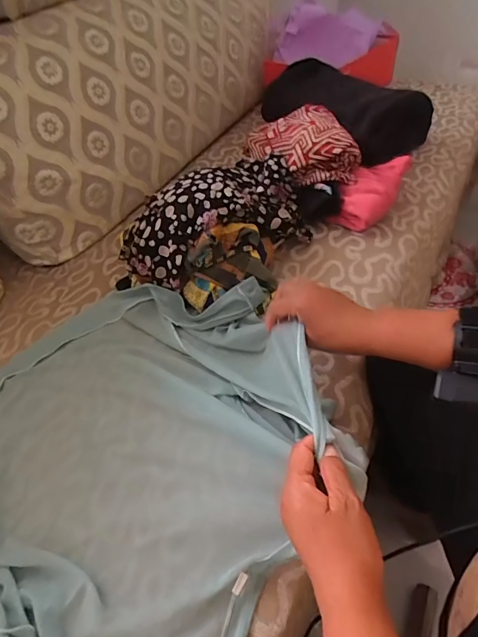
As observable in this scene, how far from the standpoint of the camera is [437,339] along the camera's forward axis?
0.403m

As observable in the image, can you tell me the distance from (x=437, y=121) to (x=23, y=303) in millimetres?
933

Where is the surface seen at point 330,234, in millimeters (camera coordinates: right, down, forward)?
(159, -146, 698)

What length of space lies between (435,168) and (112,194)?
0.638 m

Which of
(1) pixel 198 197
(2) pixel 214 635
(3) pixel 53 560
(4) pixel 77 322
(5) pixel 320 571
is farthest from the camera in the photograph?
(4) pixel 77 322

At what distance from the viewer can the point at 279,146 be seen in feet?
2.313

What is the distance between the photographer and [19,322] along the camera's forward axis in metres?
0.656

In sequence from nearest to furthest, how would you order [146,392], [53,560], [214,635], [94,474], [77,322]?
[214,635]
[53,560]
[94,474]
[146,392]
[77,322]

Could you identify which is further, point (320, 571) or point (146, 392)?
point (146, 392)

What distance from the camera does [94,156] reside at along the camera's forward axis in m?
0.720

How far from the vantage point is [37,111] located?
0.646m

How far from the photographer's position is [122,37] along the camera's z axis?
29.47 inches

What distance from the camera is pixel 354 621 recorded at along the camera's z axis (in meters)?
0.254

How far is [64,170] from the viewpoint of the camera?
26.91 inches

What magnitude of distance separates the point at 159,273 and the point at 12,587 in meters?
0.423

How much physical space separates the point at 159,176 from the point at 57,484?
2.052 feet

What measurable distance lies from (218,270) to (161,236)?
0.099 metres

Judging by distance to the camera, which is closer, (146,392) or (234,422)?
(234,422)

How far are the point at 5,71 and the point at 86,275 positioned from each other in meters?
0.335

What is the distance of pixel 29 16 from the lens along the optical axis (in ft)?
2.217

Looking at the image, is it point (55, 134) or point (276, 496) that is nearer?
point (276, 496)

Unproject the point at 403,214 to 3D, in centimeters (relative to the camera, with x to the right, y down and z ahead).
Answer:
(29.9, -18.8, 72.5)

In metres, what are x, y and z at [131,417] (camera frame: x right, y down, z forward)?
(-0.136, 0.125, 0.506)
